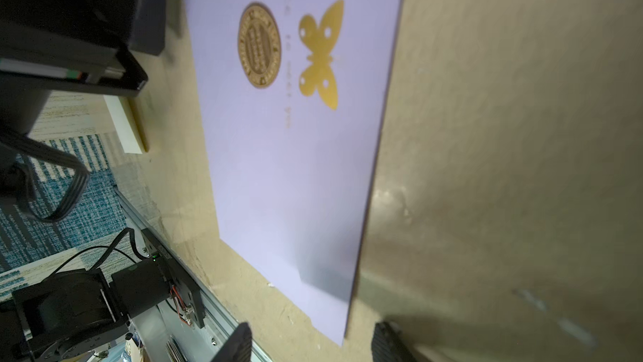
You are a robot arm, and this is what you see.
**fingertips to the round gold seal at (259,35), full move in tool frame pls
Measure in cm.**
The fingertips need to go 2.1 cm to the left, 10.0 cm up and 4.1 cm forward.

**Say whether the gold butterfly at (318,38) is less than 18 cm from the pincer tips. (yes/no)**
yes

